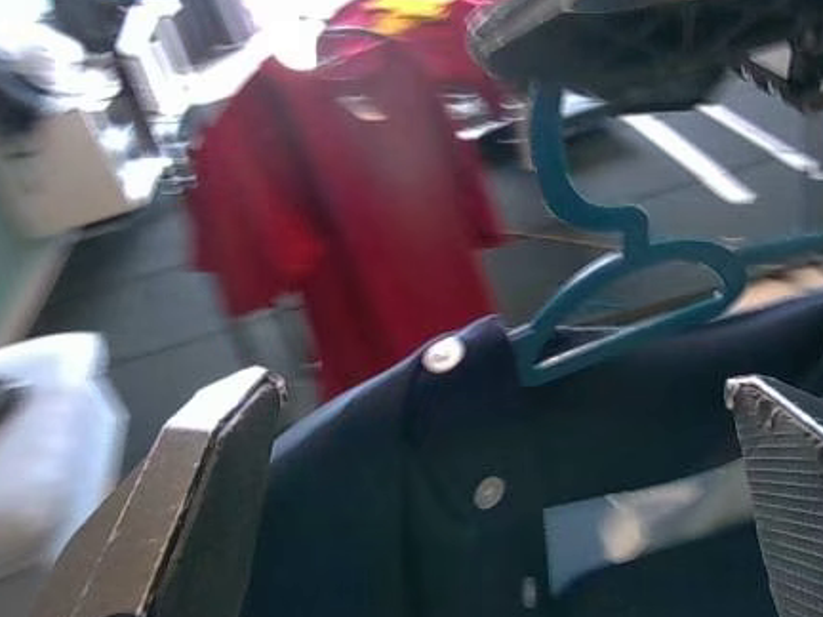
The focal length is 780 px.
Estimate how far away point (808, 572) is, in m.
0.09
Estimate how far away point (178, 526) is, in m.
0.07
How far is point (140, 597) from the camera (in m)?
0.07
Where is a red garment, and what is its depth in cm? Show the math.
Location: (361, 214)
Edge pixels: (216, 274), (460, 143)
Size in pixels = √((460 - 216)² + (274 - 143)²) = 277 px
True size ≈ 34.1 cm
Distance from the camera = focal length × true size / size in pixels = 780 × 34.1 / 277 = 96.0 cm
